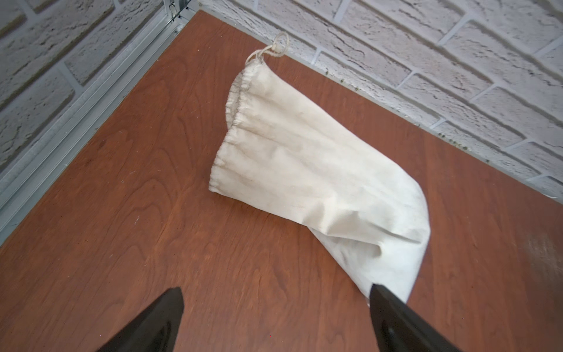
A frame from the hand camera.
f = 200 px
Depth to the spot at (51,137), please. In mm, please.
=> 245 mm
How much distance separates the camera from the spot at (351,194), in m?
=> 0.228 m
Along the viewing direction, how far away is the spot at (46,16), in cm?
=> 21.9 cm
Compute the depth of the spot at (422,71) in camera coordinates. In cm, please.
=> 37.9 cm
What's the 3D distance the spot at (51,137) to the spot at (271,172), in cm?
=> 27.6 cm
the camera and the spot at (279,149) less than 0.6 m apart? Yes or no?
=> yes
